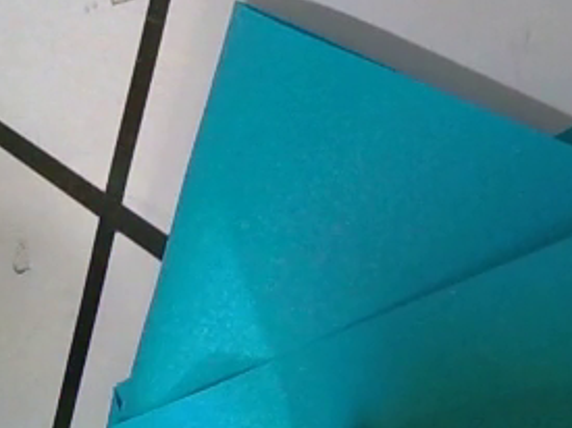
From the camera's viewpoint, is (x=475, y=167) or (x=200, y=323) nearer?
(x=475, y=167)

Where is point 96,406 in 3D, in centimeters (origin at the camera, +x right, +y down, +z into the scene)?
(-2.9, 2.9, 12.6)

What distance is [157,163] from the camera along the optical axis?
0.370 feet

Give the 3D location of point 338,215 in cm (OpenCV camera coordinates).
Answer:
(0.6, 0.0, 9.1)

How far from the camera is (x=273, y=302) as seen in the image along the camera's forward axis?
0.319ft

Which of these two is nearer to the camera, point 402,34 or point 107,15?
point 402,34

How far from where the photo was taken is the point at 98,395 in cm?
12.6

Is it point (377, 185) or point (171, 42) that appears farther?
point (171, 42)

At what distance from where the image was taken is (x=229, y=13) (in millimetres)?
101

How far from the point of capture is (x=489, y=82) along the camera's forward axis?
80mm

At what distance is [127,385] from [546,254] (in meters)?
0.07

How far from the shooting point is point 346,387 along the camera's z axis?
0.09 meters

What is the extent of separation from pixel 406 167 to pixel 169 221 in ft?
0.13

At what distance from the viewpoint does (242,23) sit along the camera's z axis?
3.78 inches

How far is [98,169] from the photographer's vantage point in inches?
4.76

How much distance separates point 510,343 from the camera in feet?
0.26

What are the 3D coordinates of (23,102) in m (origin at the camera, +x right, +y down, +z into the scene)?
(-0.041, -0.018, 0.132)

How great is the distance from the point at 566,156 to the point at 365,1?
2.9cm

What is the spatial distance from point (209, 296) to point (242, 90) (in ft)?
0.09

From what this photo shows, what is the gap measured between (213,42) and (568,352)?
56 millimetres
